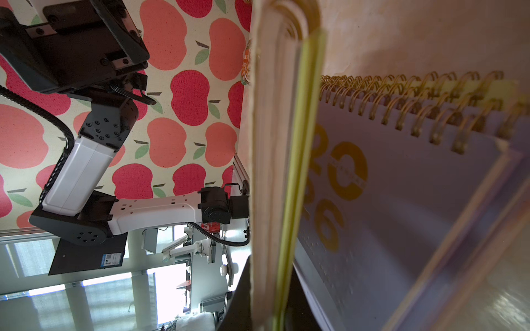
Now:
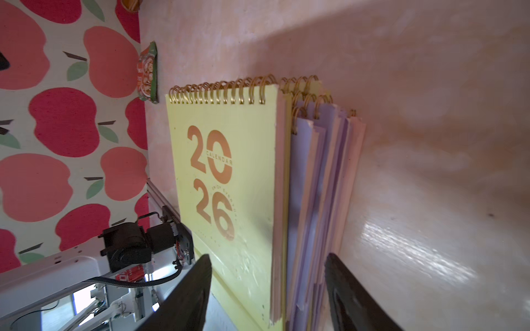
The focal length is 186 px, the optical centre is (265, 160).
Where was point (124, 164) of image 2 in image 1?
[221, 137]
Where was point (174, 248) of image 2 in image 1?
[247, 220]
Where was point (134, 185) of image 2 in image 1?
[225, 156]
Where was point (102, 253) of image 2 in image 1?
[198, 206]
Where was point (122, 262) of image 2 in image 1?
[210, 218]
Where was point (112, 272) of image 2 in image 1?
[202, 222]
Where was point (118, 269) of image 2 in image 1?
[206, 222]
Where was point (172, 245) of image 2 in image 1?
[246, 216]
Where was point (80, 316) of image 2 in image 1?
[176, 242]
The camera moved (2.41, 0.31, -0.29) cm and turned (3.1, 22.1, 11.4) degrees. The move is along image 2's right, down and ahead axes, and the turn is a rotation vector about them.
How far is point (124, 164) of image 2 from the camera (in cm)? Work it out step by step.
Match in image 1: (221, 137)
Lens distortion: small
Without the rotation = (221, 137) rotated by (-3.1, -22.1, -11.4) degrees = (130, 163)
Disparity in x = 130 − 124 = 6 px, too small to triangulate
Depth ≈ 66.6 cm
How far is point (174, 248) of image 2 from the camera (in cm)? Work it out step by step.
Match in image 1: (247, 220)
Lens distortion: small, but non-square pixels can throw off triangulation
Depth ≈ 52.2 cm
